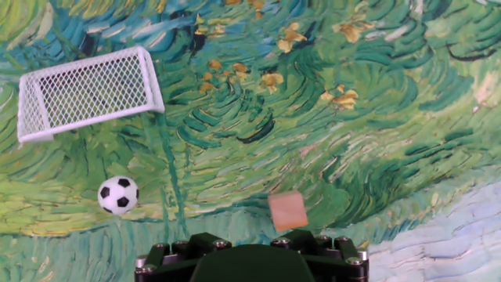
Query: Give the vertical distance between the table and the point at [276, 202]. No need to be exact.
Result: 25 mm.
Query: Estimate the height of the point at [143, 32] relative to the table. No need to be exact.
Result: 0 mm.
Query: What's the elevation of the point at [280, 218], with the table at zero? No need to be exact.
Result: 27 mm.
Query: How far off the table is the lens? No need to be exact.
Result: 356 mm.
